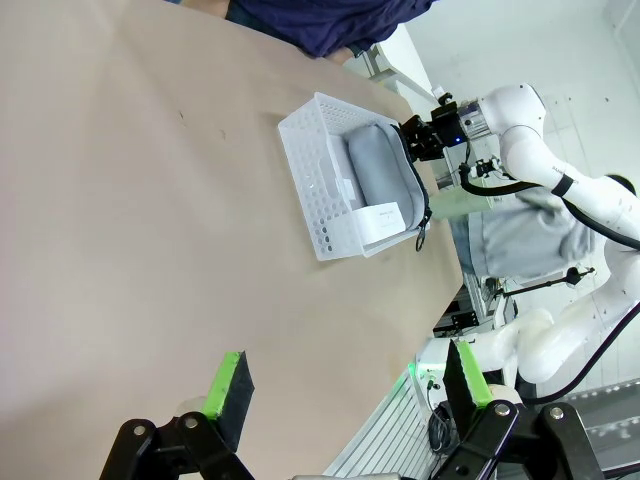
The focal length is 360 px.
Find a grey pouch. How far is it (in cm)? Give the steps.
Location: (387, 175)
Opposite edges: (365, 199), (418, 176)
Size in the image = sqrt((418 - 365)^2 + (199 - 176)^2) = 58 px
Actual size ≈ 9.7 cm
Distance = focal length * actual size / size in the image = 360 * 9.7 / 58 = 60.2 cm
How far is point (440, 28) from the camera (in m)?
2.44
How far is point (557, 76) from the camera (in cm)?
207.9
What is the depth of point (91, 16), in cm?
26.0
